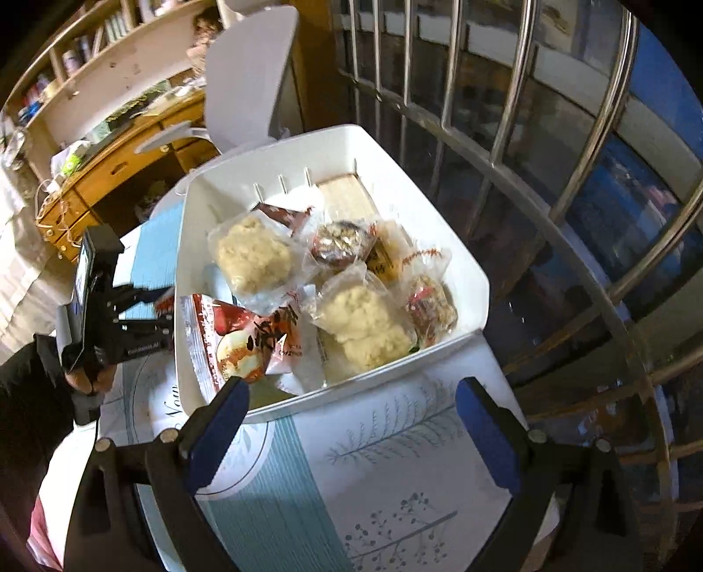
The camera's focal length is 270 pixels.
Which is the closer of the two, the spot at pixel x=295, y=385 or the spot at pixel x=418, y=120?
The spot at pixel x=295, y=385
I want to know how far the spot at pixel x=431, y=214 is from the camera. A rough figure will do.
~23 cm
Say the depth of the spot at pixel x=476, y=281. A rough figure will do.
~20 cm
